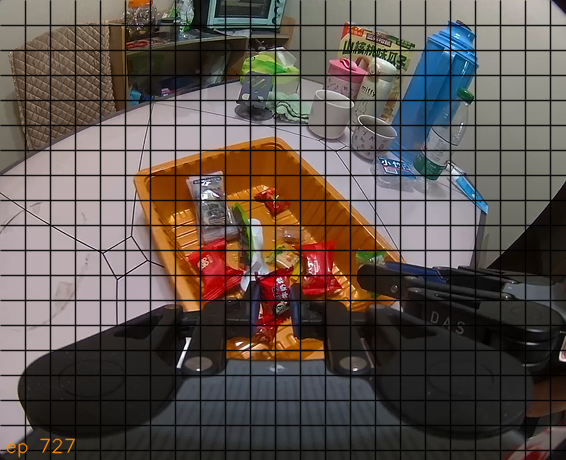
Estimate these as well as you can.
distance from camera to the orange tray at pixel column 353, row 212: 30 centimeters
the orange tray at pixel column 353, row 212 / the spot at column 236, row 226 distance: 14 centimeters
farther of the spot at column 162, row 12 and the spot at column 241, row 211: The spot at column 162, row 12
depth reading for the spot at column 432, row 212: 45 centimeters
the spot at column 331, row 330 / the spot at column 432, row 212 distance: 47 centimeters
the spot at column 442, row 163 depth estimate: 42 centimeters
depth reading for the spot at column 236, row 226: 31 centimeters
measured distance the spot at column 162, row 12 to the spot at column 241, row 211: 129 centimeters
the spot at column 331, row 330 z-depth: 8 centimeters
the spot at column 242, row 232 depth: 30 centimeters
